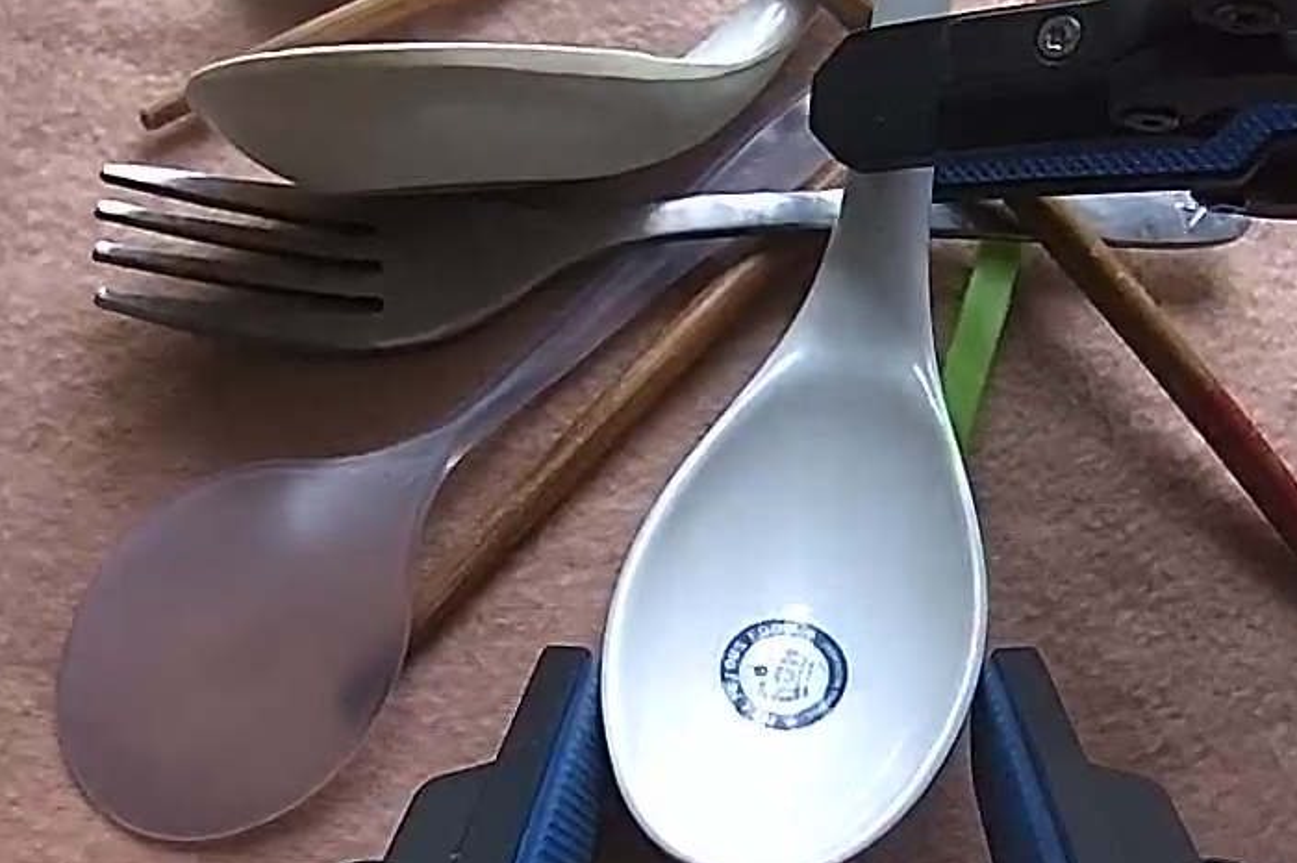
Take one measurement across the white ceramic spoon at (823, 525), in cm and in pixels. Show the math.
Actual span ~ 3.8 cm
Endpoints: (643, 525), (977, 525)
Span in the image = 977 - 643 = 334 px
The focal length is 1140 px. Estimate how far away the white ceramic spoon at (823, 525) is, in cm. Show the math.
Depth = focal length * actual span / span in the image = 1140 * 3.8 / 334 = 13.0 cm
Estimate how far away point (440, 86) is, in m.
0.123
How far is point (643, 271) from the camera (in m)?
0.155
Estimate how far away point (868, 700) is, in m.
0.118
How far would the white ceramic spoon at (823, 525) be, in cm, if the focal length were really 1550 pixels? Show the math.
Depth = focal length * actual span / span in the image = 1550 * 3.8 / 334 = 17.6 cm
